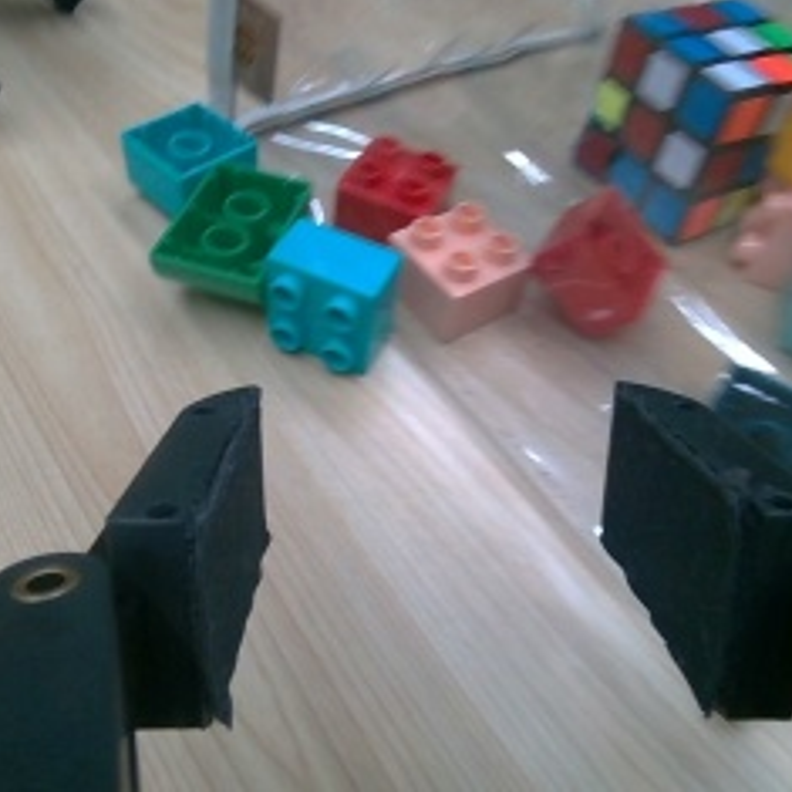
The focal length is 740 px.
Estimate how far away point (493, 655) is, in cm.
16.4
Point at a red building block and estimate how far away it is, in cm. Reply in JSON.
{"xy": [598, 264], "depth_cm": 21.8}
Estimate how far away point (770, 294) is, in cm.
25.0
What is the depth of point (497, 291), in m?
0.216
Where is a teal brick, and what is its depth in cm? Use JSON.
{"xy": [331, 267], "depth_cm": 19.1}
